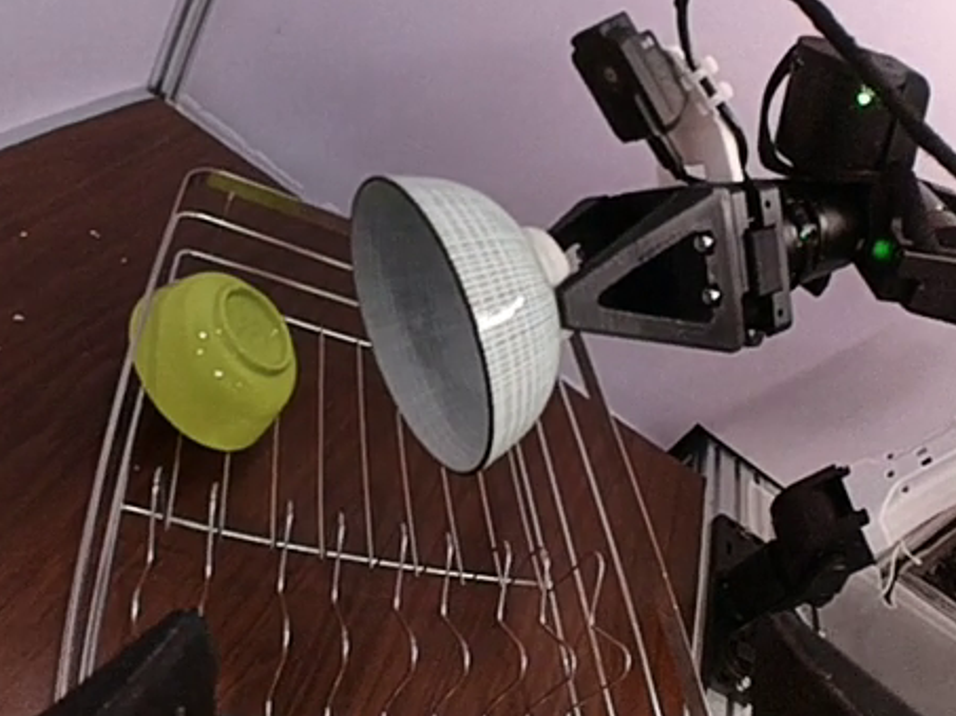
gripper advance to level with the white bowl at x=465, y=248 - 5.7 inches
required lateral move for the yellow-green bowl at x=216, y=364 - left
fingertip line-up move for the white bowl at x=465, y=248 - left: 0.2 inches; up: 0.3 inches
the yellow-green bowl at x=216, y=364 distance to camera - 14.5 inches
